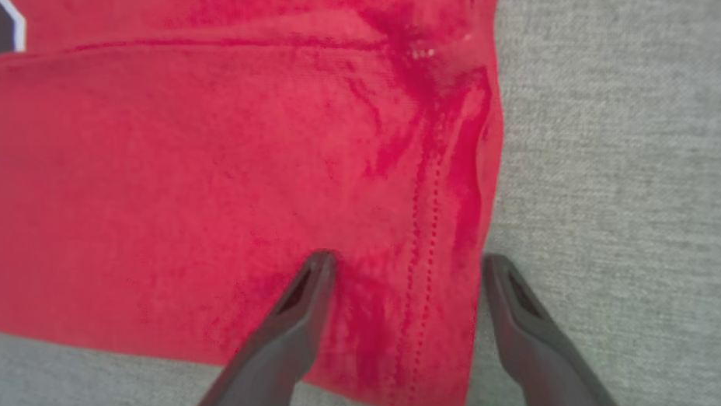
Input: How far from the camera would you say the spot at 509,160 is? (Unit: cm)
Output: approximately 9.0cm
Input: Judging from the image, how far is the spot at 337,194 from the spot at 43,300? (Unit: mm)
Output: approximately 113mm
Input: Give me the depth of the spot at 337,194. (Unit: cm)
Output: approximately 10.2cm
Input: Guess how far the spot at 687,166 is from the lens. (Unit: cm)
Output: approximately 7.9cm
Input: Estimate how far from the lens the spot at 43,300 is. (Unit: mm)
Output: approximately 135mm
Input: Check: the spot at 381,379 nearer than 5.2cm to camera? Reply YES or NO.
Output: NO
